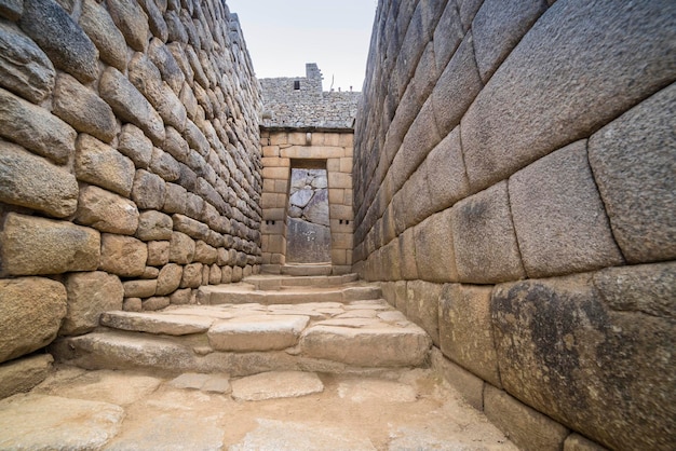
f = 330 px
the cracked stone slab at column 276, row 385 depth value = 1.46 m
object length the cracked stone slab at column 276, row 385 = 0.39 m
